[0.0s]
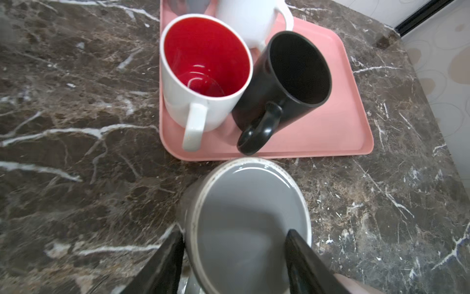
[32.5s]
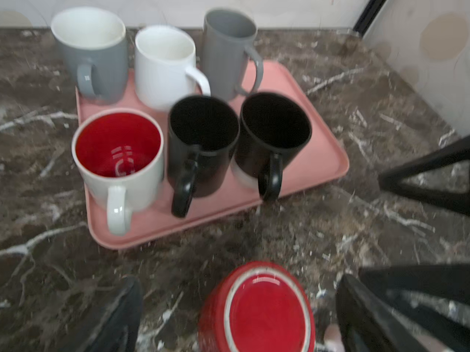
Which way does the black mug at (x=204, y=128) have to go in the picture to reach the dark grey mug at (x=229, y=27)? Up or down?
up
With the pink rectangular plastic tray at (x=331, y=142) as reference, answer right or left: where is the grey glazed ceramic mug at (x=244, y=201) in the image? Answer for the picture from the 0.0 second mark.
left
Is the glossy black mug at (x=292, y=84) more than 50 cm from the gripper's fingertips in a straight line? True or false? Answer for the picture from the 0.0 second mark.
false
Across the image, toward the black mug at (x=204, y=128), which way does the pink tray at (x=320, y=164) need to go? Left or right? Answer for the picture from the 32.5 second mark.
left
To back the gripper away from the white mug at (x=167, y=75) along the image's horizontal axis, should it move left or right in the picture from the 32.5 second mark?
right
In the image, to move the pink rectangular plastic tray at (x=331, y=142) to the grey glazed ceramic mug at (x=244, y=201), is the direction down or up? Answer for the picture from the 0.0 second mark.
down
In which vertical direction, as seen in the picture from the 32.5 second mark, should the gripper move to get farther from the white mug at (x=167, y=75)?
down
